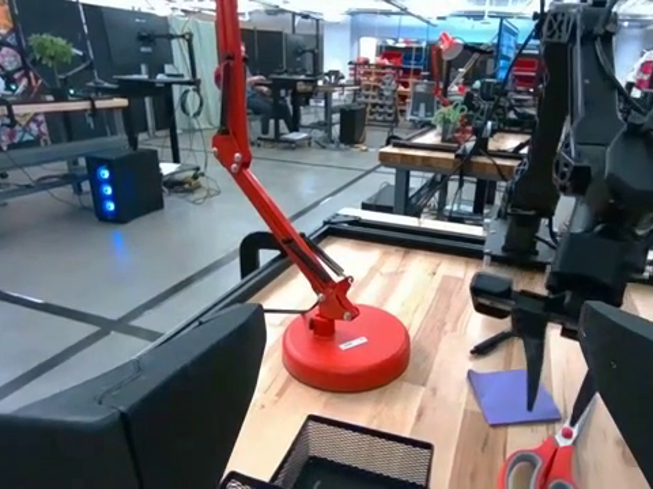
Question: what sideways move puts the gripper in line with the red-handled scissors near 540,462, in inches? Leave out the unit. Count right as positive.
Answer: +4.7

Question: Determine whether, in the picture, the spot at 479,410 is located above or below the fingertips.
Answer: below

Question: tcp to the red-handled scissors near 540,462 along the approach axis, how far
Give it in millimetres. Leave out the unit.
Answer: 200

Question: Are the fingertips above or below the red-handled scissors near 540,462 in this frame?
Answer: above

